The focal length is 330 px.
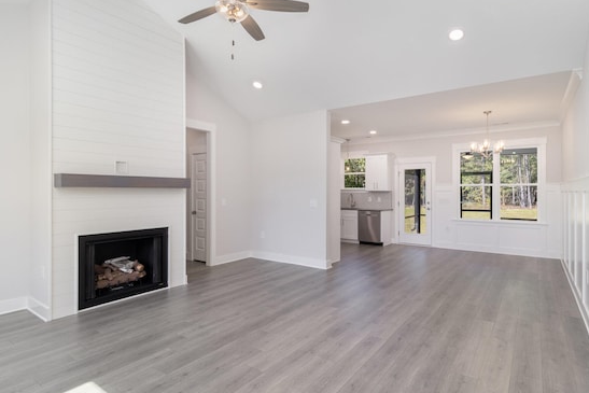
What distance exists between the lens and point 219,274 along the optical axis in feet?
17.5

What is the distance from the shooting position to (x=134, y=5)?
425 centimetres

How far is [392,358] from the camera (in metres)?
2.56

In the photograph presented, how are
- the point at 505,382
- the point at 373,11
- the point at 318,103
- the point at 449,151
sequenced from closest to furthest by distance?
the point at 505,382, the point at 373,11, the point at 318,103, the point at 449,151

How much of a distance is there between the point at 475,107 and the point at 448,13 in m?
2.41

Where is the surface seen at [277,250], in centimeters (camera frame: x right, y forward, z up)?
(-32, 630, -104)

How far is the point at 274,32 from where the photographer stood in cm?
435

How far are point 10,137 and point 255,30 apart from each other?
292 cm

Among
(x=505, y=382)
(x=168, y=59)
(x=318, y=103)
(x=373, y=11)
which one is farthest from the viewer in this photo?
(x=318, y=103)

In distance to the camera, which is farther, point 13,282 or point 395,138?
point 395,138

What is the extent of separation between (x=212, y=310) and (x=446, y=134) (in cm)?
644

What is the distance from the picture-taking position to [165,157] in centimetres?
456

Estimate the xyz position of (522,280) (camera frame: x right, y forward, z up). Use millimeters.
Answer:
(3416, 4711, -1255)

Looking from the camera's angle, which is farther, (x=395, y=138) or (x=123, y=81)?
(x=395, y=138)

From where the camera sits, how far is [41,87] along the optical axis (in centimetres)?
368

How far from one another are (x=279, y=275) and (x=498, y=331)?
10.2 ft

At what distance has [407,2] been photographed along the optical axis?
343cm

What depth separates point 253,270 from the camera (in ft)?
18.1

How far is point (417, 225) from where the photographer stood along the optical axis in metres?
8.06

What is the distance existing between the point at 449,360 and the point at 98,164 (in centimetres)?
411

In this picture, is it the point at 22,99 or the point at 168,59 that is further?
the point at 168,59

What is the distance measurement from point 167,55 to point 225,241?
10.7 feet

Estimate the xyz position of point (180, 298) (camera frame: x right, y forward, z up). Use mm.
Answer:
(-1406, 4113, -1269)
